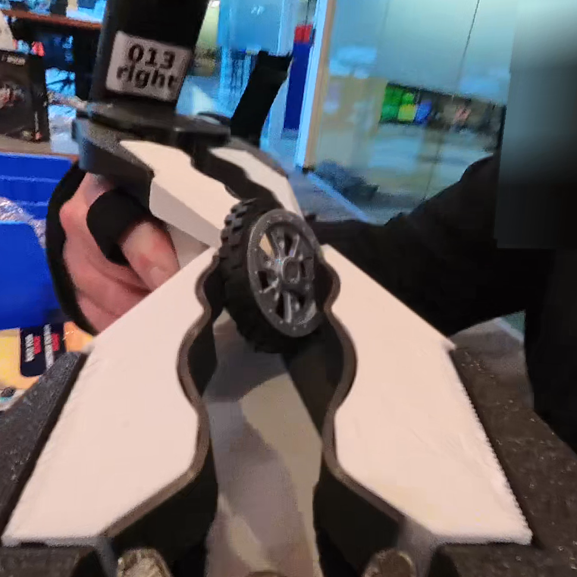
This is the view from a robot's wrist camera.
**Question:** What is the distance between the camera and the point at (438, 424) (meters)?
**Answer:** Around 0.078 meters

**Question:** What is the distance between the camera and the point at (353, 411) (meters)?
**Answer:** Around 0.080 meters

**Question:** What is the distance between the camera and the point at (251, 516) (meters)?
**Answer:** Around 0.274 meters

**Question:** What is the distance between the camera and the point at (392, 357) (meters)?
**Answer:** Around 0.092 meters

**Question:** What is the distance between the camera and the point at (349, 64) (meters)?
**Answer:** Around 4.060 meters

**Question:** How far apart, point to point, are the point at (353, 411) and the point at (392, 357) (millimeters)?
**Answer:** Around 17 millimeters

